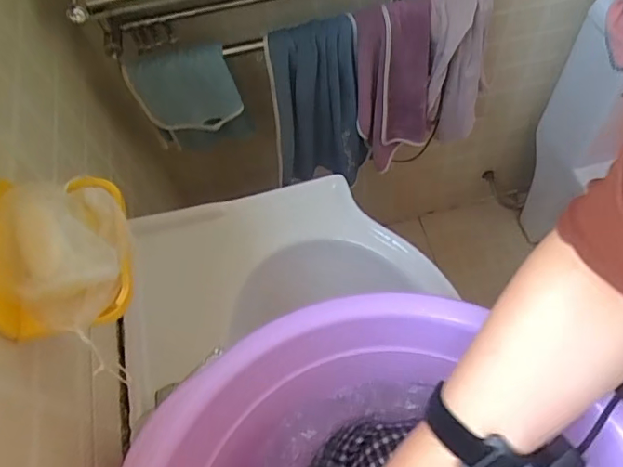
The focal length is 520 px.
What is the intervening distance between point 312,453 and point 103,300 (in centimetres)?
25.5

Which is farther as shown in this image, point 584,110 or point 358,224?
point 584,110

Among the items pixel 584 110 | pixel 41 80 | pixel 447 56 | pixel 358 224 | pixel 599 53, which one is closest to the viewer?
pixel 41 80

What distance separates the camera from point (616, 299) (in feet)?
0.949

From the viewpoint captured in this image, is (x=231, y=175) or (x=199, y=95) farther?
(x=231, y=175)

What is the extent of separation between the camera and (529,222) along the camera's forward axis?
1.338 meters

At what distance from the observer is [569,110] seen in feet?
3.633

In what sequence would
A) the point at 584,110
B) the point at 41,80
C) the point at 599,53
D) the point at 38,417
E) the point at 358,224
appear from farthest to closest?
1. the point at 584,110
2. the point at 599,53
3. the point at 358,224
4. the point at 41,80
5. the point at 38,417

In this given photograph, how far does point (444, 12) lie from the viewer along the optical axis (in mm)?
731

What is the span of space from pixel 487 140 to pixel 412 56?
22.11 inches

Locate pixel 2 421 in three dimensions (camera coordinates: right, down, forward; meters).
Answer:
(-0.222, 0.135, 0.392)

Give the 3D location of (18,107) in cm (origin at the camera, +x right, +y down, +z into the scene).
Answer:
(-29.0, -12.6, 52.6)

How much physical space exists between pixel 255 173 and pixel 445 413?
2.838 ft

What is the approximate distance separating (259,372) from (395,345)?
130mm

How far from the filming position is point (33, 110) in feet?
1.832

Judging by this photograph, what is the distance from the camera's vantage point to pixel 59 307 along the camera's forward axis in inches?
16.59

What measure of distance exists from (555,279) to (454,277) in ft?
3.556

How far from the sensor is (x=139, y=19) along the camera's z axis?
2.396ft

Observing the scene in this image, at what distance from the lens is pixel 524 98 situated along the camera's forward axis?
1.153 metres

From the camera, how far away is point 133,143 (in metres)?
0.908

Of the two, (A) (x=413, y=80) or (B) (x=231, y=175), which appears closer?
(A) (x=413, y=80)

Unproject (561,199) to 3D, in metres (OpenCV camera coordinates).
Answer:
(0.635, -0.087, 1.281)

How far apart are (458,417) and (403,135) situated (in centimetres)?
66.2
